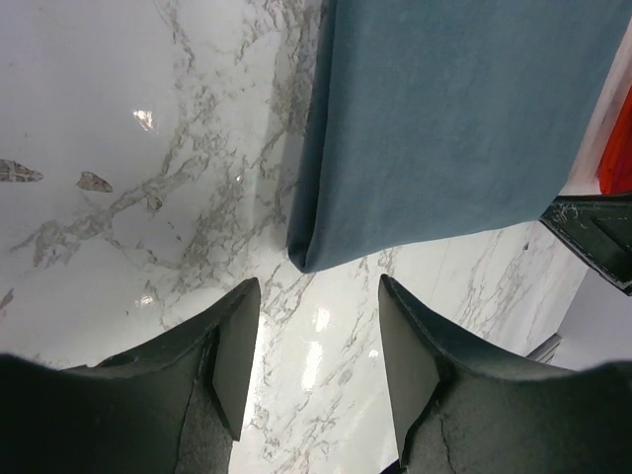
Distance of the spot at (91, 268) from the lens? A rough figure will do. From the look of it, the spot at (91, 268) is 120 mm from the camera.
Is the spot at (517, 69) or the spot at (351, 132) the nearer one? Looking at the spot at (517, 69) and the spot at (351, 132), what sits nearer the lens is the spot at (351, 132).
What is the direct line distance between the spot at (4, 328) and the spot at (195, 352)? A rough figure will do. The distance of the spot at (4, 328) from the spot at (195, 352) is about 73 mm.
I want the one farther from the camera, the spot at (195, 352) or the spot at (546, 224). Looking at the spot at (195, 352) and the spot at (546, 224), the one further back is the spot at (546, 224).
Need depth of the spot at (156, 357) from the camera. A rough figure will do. The spot at (156, 357) sits 75 mm from the camera.
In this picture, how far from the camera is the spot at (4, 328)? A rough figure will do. The estimated depth of the spot at (4, 328) from the camera is 111 mm.
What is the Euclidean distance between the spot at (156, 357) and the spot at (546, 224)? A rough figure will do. The Euclidean distance from the spot at (156, 357) to the spot at (546, 224) measures 316 mm.
